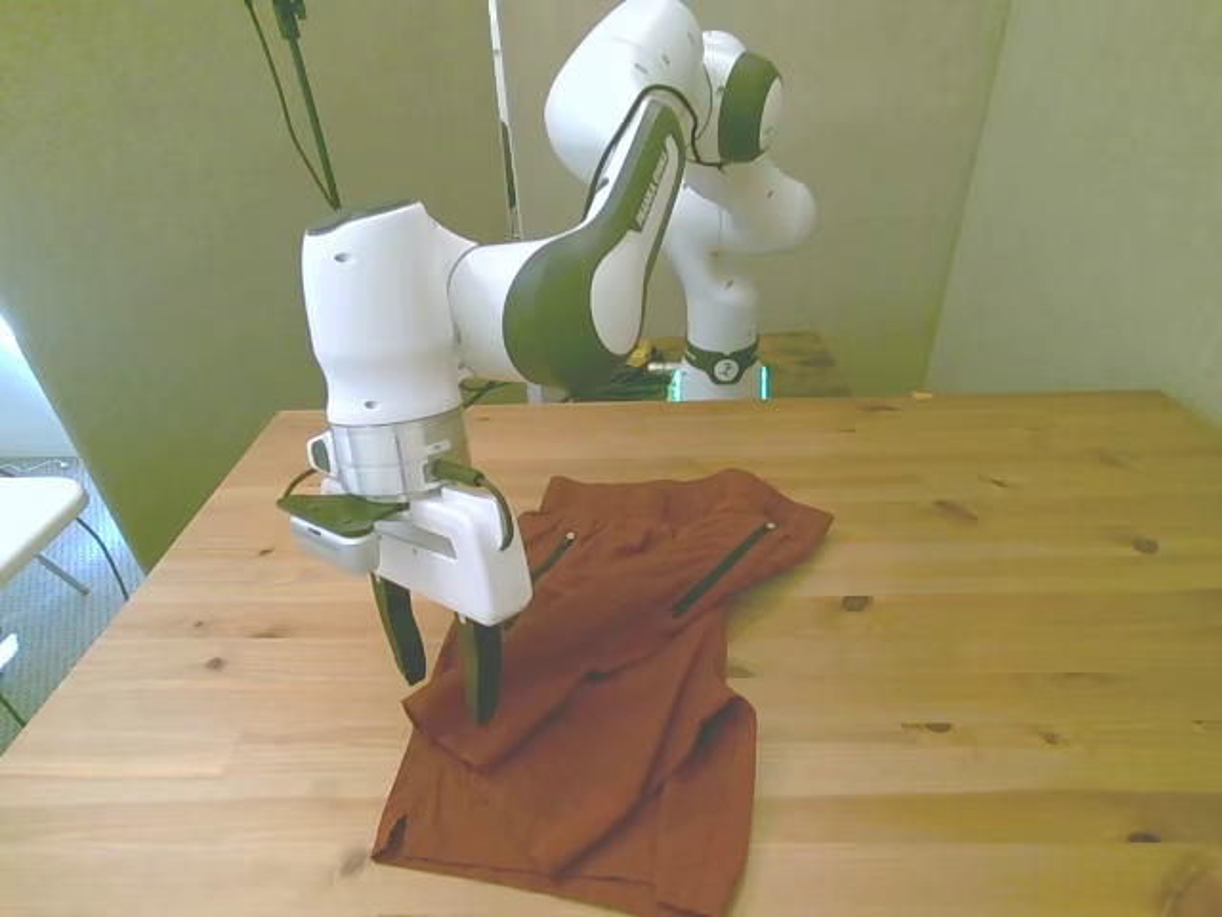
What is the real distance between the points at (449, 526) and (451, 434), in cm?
6.3
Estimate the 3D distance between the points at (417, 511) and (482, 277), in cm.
15.6
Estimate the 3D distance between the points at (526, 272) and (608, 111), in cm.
17.5
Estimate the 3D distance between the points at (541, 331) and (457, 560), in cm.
14.9
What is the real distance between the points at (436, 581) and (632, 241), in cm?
26.0
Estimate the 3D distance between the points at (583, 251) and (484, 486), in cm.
15.7
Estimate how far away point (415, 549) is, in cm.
49.9
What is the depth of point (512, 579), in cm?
46.5
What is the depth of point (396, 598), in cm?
57.0
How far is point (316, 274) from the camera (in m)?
0.441
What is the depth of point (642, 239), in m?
0.525
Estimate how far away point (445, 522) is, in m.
0.460
